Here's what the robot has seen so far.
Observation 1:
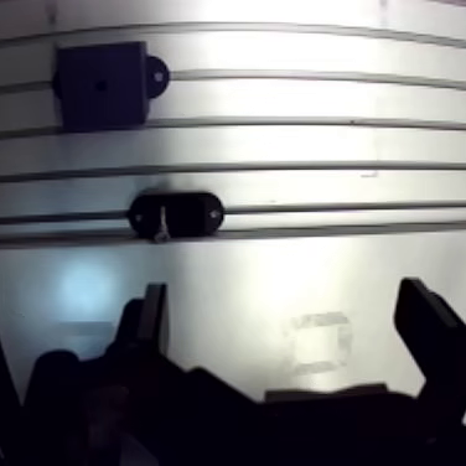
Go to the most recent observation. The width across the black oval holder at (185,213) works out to 5cm.
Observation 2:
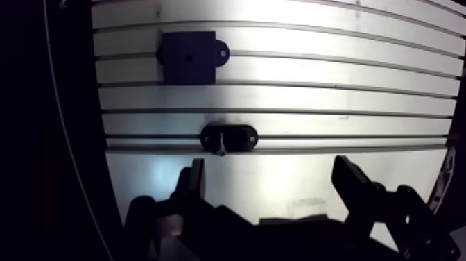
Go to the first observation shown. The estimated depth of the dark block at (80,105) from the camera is 40cm.
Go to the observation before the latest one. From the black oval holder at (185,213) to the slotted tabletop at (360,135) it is 21cm.
